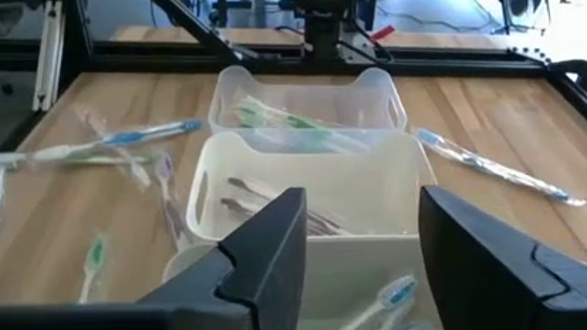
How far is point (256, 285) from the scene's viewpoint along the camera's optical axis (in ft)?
0.21

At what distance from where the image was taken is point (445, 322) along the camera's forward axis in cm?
9.3

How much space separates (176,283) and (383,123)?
48.8cm

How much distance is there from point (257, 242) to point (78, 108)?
60.8 centimetres

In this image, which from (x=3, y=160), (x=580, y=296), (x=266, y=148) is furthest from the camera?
(x=3, y=160)

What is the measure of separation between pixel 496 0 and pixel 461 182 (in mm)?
3509

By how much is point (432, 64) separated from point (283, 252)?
0.69m

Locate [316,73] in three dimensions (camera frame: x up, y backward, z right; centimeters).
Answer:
(13.9, -69.7, 3.5)

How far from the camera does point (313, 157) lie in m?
0.44

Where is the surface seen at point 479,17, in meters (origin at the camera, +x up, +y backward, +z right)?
(1.054, -3.174, 1.337)

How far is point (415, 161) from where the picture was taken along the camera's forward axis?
0.41 metres

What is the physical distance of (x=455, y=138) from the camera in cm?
57.2

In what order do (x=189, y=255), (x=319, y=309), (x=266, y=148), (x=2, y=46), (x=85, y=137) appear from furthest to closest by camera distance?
(x=2, y=46) > (x=85, y=137) > (x=266, y=148) > (x=319, y=309) > (x=189, y=255)

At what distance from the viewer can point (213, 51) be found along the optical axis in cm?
69.0

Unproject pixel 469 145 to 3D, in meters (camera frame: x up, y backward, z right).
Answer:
(0.024, -0.560, 0.218)

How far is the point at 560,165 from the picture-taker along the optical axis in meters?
0.53

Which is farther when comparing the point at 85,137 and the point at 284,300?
the point at 85,137

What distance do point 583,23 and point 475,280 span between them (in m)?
4.09

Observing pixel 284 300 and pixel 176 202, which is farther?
pixel 176 202

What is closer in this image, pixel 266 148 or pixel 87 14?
pixel 266 148

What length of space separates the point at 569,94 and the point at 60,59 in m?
0.73

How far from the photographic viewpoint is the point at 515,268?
68 millimetres

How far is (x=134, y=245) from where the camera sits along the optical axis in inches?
16.92
